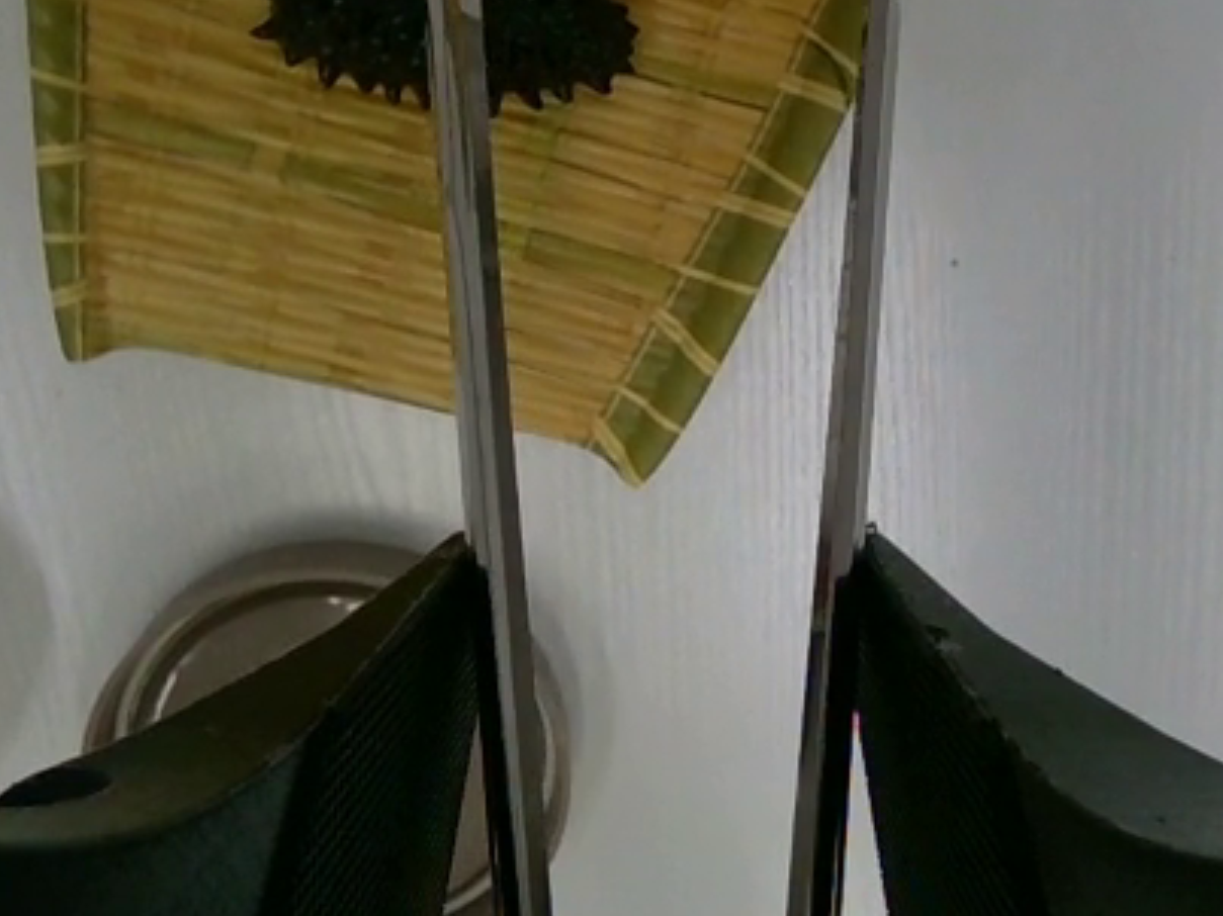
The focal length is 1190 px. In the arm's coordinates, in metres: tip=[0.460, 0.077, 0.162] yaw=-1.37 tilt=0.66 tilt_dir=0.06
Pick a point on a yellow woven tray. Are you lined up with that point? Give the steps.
Yellow woven tray: at (238, 222)
Where the gripper would land if lowered straight down: (613, 360)
Offset right in the image ≈ -0.077 m
Offset up in the image ≈ 0.030 m
Image right, in the arm's axes = (cos(yaw), sin(yaw)) = (cos(-1.37), sin(-1.37)) = (0.199, -0.980)
Image up, in the arm's axes = (-sin(yaw), cos(yaw)) = (0.980, 0.199)
Move = offset right · image right + offset up · image up = -0.077 · (0.199, -0.980) + 0.030 · (0.980, 0.199) = (0.014, 0.081) m
New position = tip + move = (0.460, 0.077) + (0.014, 0.081) = (0.474, 0.158) m
Length of the move = √(0.014² + 0.081²) = 0.082 m
Lined up (within 0.02 m)? 0.082 ≥ 0.02, so no
